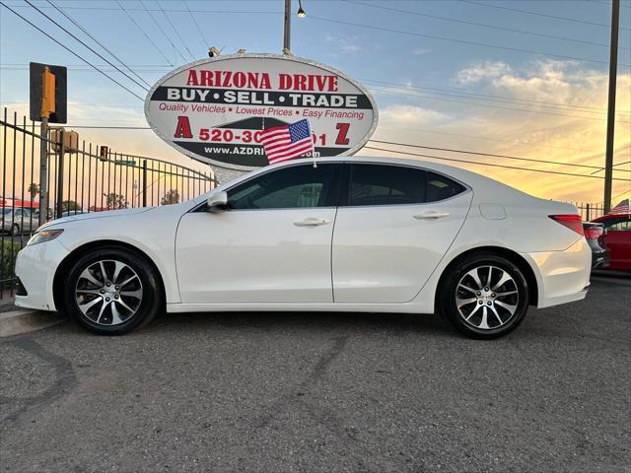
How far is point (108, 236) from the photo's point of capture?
3.98m

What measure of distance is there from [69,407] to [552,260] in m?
3.92

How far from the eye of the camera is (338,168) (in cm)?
427

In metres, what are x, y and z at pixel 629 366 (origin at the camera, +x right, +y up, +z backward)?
(2.47, -1.02, -3.57)

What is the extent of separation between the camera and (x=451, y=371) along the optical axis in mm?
3322

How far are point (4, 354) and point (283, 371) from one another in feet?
7.28

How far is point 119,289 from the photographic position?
400 cm

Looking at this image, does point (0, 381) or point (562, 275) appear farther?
point (562, 275)

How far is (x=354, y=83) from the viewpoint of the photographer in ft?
28.9

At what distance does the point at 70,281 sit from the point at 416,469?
328cm

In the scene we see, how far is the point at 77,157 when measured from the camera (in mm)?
6625

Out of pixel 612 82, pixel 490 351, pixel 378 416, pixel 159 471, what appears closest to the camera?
pixel 159 471

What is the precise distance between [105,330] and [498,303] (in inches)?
137

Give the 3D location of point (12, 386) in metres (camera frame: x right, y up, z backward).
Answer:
(-1.96, -0.97, -2.93)

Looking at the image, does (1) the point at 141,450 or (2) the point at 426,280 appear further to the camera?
(2) the point at 426,280

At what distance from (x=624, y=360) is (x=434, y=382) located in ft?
5.98

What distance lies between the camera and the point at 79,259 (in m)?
4.05

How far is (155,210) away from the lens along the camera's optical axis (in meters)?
4.16

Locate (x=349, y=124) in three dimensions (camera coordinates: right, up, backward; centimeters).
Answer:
(67, 221, -895)

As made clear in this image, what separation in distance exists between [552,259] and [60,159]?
19.9 ft

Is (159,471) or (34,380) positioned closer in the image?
(159,471)

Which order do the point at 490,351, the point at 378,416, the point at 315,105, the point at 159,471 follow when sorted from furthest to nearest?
the point at 315,105 → the point at 490,351 → the point at 378,416 → the point at 159,471

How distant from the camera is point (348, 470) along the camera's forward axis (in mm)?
2061
